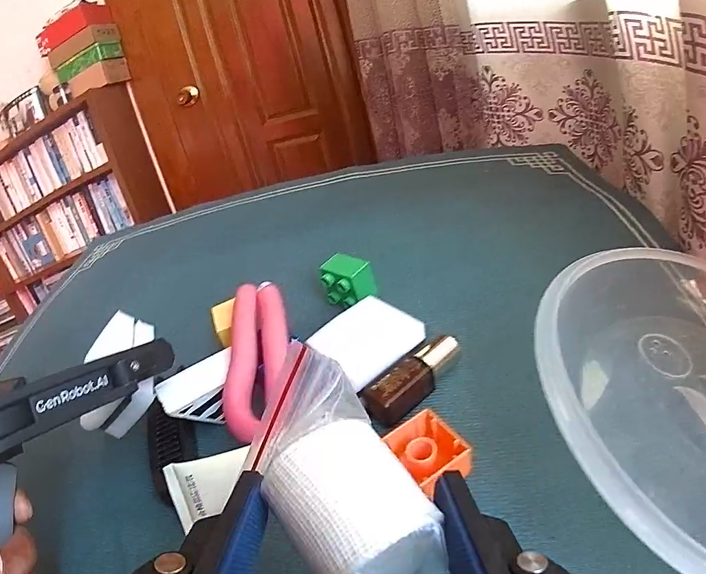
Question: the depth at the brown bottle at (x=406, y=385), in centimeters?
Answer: About 20.4 cm.

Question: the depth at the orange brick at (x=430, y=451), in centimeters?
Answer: About 16.7 cm.

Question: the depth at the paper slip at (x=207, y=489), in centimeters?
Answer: About 17.3 cm.

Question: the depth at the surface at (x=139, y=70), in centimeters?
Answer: About 119.3 cm.

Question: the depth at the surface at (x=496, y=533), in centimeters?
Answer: About 7.6 cm.

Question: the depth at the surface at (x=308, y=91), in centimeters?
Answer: About 128.1 cm.

